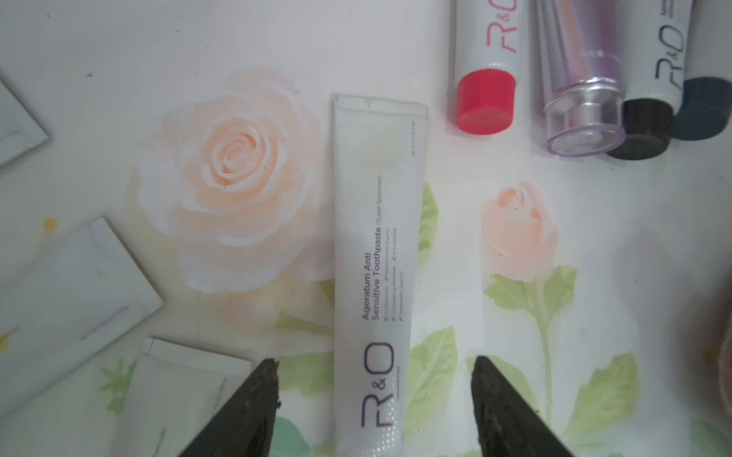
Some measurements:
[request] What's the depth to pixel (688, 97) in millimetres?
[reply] approximately 137 mm
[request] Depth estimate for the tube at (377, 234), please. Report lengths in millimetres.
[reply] approximately 134 mm
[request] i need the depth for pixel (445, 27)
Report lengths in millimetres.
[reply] approximately 153 mm
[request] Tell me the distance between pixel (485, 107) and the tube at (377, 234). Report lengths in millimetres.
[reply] approximately 74 mm
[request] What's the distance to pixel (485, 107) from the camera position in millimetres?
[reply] approximately 131 mm
